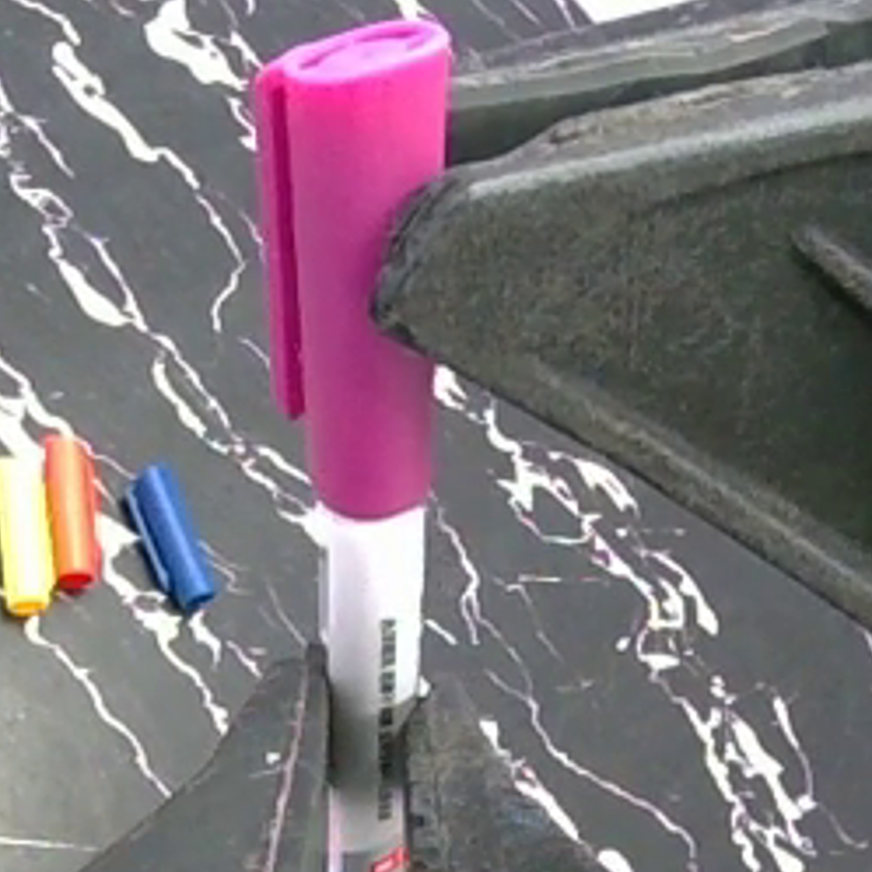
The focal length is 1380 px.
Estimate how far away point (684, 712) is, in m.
0.466
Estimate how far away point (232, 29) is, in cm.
51.4
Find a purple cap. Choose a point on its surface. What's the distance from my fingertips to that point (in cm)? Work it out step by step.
Where the fingertips would meet: at (368, 709), depth ≈ 14.9 cm
Purple cap: at (351, 113), depth ≈ 9.9 cm
Ahead = object depth − fingertip depth = 9.9 − 14.9 = -5.0 cm
Right of the fingertips ≈ -0.1 cm
Down from the fingertips ≈ -4.9 cm
Distance = √(ahead² + right² + down²) = √((-5.0)² + (-0.1)² + (-4.9)²) = 7.0 cm
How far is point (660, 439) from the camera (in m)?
0.118
